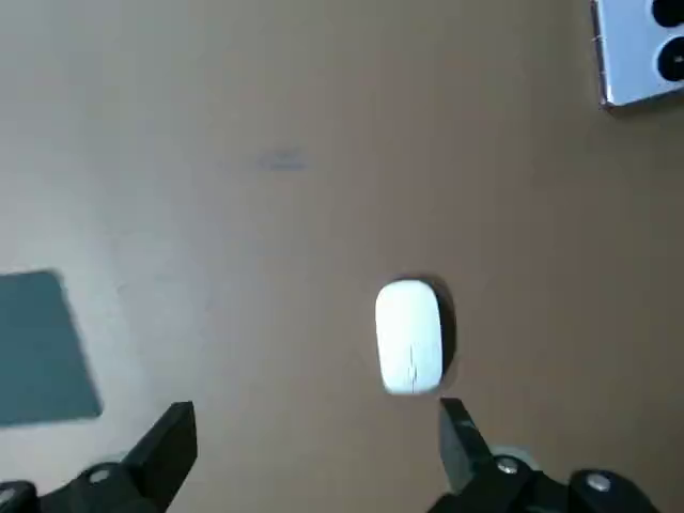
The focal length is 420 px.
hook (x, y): not in view
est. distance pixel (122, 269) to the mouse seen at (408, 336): 27.9 cm
